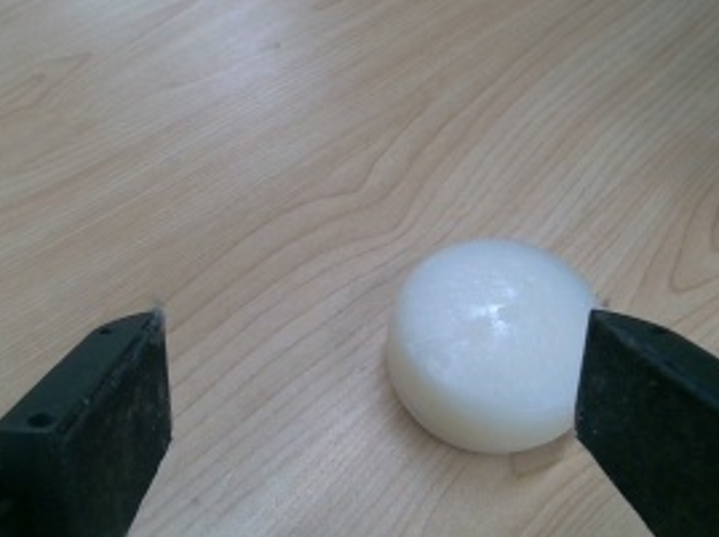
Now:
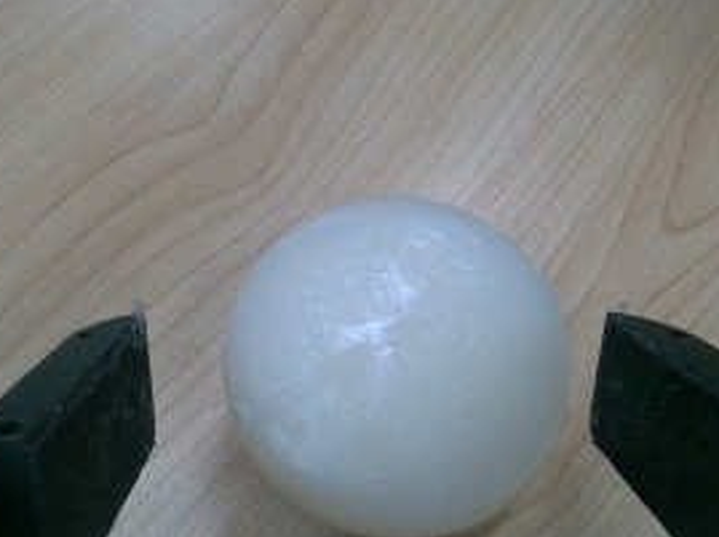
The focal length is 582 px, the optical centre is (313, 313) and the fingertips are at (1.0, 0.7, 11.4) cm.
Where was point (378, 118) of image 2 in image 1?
[475, 200]
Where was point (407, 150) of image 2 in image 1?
[495, 222]
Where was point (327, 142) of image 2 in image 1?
[440, 212]
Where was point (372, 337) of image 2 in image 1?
[491, 313]
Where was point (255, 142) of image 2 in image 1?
[390, 207]
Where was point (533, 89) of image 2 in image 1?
[581, 193]
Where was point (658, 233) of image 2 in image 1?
[665, 291]
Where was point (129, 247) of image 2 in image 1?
[302, 264]
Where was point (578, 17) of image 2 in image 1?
[613, 150]
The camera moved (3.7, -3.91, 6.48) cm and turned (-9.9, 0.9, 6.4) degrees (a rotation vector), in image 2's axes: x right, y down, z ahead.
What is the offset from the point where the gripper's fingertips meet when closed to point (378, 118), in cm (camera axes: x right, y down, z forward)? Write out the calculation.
Match in image 1: (475, 200)
Lens distortion: small
Corrected for the turn = (475, 200) rotated by (9.9, -0.9, -6.4) degrees = (453, 74)
Disparity in x = 453 - 378 = 75 px
Pixels from centre = 453 - 313 = 140 px
Depth = (focal length × move right - pixels from centre × move ahead) / disparity = (582 × 3.7 - 140 × 6.48) / 75 = (2153.4 - 907.2) / 75 = 1246.2 / 75 = 16.6 cm
Right of the camera = (x - centre x) × depth / focal length = (378 - 313) × 16.6 / 582 = 1.9 cm
Down from the camera = (y - centre y) × depth / focal length = (118 - 313) × 16.6 / 582 = -5.6 cm
Offset = (right, down, depth) - fingertips = (1.9, -5.6, 16.6) - (1.0, 0.7, 11.4) = (0.9, -6.3, 5.2) cm
Between the fingers? no
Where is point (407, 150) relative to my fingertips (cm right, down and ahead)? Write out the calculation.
Match in image 1: (495, 222)
Lens distortion: small
Corrected for the turn = (495, 222) rotated by (9.9, -0.9, -6.4) degrees = (476, 95)
Disparity in x = 476 - 407 = 69 px
Pixels from centre = 476 - 313 = 163 px
Depth = (focal length × move right - pixels from centre × move ahead) / disparity = (582 × 3.7 - 163 × 6.48) / 69 = (2153.4 - 1056.24) / 69 = 1097.16 / 69 = 15.9 cm
Right of the camera = (x - centre x) × depth / focal length = (407 - 313) × 15.9 / 582 = 2.6 cm
Down from the camera = (y - centre y) × depth / focal length = (150 - 313) × 15.9 / 582 = -4.5 cm
Offset = (right, down, depth) - fingertips = (2.6, -4.5, 15.9) - (1.0, 0.7, 11.4) = (1.6, -5.2, 4.5) cm
Between the fingers? no
